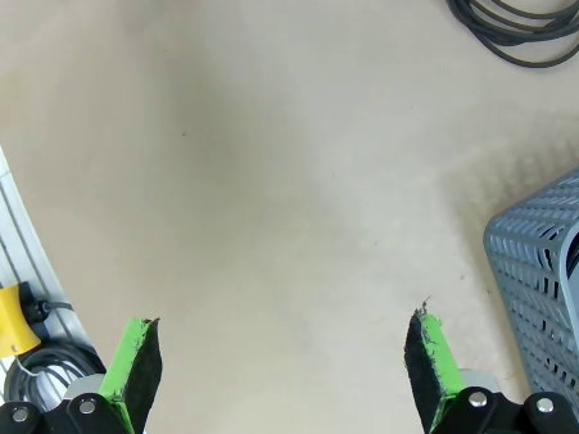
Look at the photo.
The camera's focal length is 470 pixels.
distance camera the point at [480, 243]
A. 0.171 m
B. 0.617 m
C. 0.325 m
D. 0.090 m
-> C
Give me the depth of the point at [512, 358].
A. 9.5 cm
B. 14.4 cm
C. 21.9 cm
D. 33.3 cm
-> D
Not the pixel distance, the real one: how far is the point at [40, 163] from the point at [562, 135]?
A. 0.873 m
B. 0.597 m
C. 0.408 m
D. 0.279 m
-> C
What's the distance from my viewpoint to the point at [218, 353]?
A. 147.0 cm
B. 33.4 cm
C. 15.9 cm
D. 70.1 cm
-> B
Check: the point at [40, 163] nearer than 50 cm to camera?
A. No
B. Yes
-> B
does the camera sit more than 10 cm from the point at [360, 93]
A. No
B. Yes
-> B
